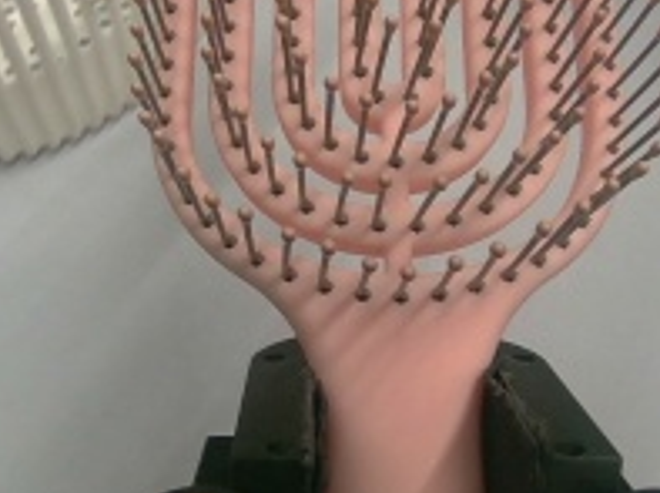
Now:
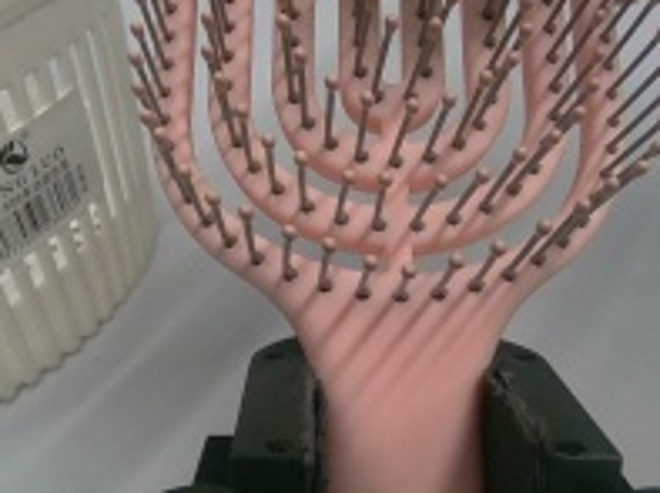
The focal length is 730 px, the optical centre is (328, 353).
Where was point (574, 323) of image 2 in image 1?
hidden
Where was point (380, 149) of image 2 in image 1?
moved
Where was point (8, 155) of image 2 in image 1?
out of view
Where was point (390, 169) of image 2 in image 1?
moved
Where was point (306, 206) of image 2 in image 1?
moved
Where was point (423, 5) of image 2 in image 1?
moved
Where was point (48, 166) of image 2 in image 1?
out of view
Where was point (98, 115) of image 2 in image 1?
out of view
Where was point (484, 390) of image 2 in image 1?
on the gripper
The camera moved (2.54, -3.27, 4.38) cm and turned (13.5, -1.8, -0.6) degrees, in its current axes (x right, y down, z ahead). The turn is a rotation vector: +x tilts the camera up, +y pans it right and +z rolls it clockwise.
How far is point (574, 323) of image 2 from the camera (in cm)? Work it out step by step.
In image 1: hidden, so can't triangulate
Depth by eye ≈ 22.6 cm
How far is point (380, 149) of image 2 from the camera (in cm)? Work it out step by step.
In image 1: it moved, so can't triangulate
Depth by eye ≈ 8.6 cm
